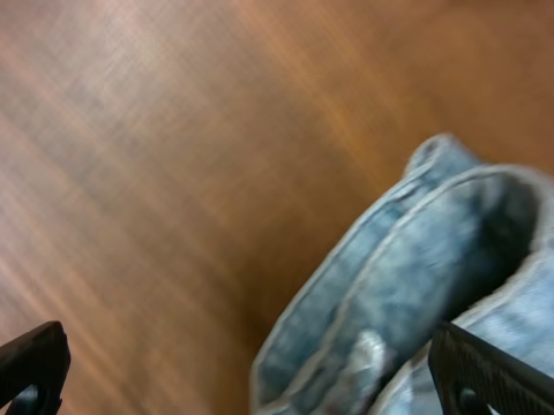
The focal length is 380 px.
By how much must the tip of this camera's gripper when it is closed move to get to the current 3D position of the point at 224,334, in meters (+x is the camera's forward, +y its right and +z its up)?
(0.070, -0.016, -0.023)

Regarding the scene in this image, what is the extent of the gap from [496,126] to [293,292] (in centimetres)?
12.9

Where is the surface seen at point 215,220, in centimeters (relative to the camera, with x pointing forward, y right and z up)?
(16.2, -2.7, -0.6)

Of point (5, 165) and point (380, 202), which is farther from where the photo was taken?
point (380, 202)

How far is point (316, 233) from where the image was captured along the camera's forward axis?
0.565ft

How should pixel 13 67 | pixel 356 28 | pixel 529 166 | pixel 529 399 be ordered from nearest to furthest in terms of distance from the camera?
pixel 529 399, pixel 13 67, pixel 356 28, pixel 529 166

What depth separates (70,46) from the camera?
0.481 feet

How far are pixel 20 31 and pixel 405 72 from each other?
167 mm

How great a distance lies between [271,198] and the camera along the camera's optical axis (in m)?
0.167

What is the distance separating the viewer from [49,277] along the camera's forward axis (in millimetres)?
148

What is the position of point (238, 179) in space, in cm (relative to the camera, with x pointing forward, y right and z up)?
(16.3, -1.7, 1.2)

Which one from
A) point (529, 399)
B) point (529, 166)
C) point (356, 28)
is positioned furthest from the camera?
point (529, 166)

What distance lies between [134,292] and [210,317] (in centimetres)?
3.5

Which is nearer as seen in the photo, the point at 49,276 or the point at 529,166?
the point at 49,276

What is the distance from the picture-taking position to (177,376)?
0.161 m

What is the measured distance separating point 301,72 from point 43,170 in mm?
117

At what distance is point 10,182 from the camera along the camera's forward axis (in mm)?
144

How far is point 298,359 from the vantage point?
168 mm

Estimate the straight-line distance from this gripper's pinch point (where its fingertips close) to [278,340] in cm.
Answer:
7.6

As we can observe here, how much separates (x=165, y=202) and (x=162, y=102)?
0.042 metres

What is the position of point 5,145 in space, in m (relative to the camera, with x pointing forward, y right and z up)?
(0.143, -0.109, 0.025)

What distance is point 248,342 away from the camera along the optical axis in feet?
0.550

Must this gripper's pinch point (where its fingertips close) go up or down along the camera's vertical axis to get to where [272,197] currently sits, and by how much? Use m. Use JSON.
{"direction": "up", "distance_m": 0.038}

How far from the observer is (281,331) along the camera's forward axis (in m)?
0.166

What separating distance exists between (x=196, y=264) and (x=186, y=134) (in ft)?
0.185

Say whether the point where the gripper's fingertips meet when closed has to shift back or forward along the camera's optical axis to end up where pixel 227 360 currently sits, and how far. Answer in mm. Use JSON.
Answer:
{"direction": "forward", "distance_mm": 71}

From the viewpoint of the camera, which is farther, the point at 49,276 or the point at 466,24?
the point at 466,24
